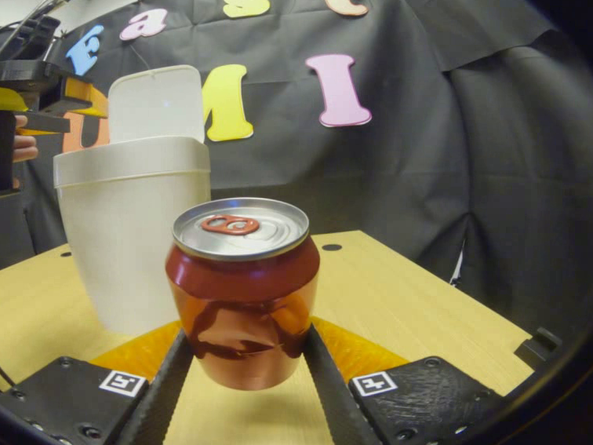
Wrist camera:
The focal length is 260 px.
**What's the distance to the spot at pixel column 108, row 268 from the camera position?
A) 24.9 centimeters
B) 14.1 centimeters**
A) 24.9 centimeters

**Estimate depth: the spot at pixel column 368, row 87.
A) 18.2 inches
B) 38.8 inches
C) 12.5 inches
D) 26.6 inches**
D) 26.6 inches

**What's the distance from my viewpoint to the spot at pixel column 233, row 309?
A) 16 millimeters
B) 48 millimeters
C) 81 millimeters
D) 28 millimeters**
C) 81 millimeters

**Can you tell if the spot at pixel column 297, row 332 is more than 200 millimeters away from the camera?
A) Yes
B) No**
B) No

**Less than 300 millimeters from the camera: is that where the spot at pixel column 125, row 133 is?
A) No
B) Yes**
A) No

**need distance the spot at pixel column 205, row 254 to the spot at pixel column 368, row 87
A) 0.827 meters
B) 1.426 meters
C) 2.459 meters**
A) 0.827 meters

